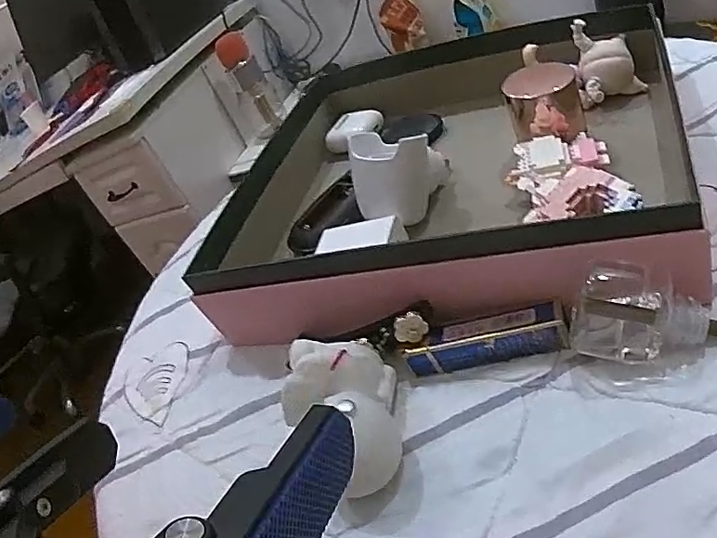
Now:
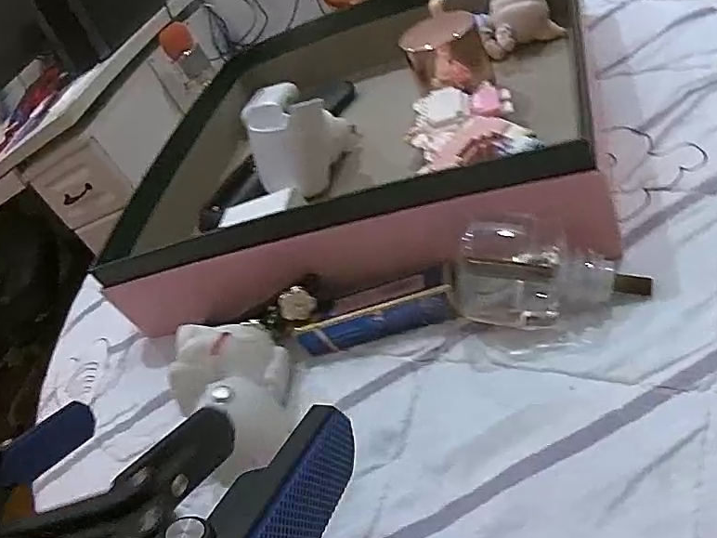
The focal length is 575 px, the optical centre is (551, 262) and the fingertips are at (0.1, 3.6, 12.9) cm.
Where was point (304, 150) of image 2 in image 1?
[408, 182]
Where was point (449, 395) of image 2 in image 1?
[557, 418]
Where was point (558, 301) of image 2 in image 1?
[660, 340]
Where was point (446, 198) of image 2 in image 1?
[565, 243]
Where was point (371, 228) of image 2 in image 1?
[489, 264]
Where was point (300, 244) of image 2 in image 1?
[414, 274]
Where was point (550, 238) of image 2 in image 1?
[657, 285]
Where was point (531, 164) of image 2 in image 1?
[646, 220]
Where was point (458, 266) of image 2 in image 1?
[575, 304]
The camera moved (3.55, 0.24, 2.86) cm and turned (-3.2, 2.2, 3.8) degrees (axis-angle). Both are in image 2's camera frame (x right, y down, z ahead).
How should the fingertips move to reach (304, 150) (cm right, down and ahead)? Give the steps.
Match in image 1: (408, 182)
Lens distortion: too large to triangulate
Estimated depth ~ 28.6 cm
Right of the camera ~ -13.4 cm
Down from the camera ~ -6.1 cm
From the fingertips = (right, down, depth) - fingertips = (-13.4, -6.1, 28.6) - (0.1, 3.6, 12.9) = (-13.5, -9.7, 15.7) cm
Would the fingertips close on that exact spot? no
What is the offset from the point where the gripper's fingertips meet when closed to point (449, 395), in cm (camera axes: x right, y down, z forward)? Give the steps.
Match in image 1: (557, 418)
Lens distortion: small
With the camera's turn undone = (557, 418) rotated by (3.2, -2.2, -3.8) degrees = (544, 384)
Parallax in x = 544 - 449 = 95 px
Pixels from centre = 544 - 551 = -7 px
Depth = (focal length * move right - pixels from centre * move ahead) / parallax = (575 * 3.55 - (-7) * 2.86) / 95 = (2041.25 - (-20.02)) / 95 = 2061.27 / 95 = 21.7 cm
Right of the camera ~ -4.0 cm
Down from the camera ~ 5.2 cm
From the fingertips = (right, down, depth) - fingertips = (-4.0, 5.2, 21.7) - (0.1, 3.6, 12.9) = (-4.1, 1.6, 8.8) cm
Would the fingertips close on that exact spot? no
